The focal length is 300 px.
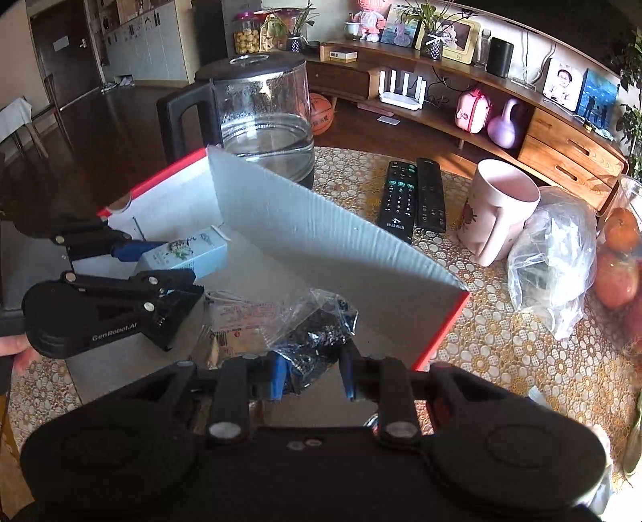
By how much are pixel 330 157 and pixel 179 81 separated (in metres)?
2.90

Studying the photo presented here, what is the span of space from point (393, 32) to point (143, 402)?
1.94m

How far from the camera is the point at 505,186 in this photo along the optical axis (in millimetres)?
297

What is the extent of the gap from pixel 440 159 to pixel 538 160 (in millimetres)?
518

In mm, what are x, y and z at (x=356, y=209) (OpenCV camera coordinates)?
(53, -83, 375)

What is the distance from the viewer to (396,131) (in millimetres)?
1515

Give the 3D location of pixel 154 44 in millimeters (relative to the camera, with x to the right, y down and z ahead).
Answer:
(-1693, -2422, 2099)

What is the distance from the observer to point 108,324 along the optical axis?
0.14 meters

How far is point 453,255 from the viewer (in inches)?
12.78

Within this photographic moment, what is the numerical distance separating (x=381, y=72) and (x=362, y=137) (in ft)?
1.34

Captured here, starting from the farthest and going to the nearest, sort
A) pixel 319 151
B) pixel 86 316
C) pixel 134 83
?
pixel 134 83 → pixel 319 151 → pixel 86 316

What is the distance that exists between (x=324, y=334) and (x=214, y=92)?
265 millimetres

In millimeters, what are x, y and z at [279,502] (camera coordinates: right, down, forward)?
(-6, 37, 39)

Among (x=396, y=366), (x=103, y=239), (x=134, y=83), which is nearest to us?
(x=396, y=366)

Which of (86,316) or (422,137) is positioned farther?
(422,137)

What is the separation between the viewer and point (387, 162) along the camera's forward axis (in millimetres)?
445

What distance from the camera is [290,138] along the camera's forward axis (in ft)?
1.06

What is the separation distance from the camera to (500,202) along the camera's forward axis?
25.8 cm

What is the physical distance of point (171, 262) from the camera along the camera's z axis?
219 mm

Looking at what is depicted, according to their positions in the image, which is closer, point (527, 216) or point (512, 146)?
point (527, 216)

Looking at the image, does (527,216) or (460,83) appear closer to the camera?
(527,216)

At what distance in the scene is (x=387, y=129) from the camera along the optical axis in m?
1.52

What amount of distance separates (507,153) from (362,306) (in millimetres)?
1389
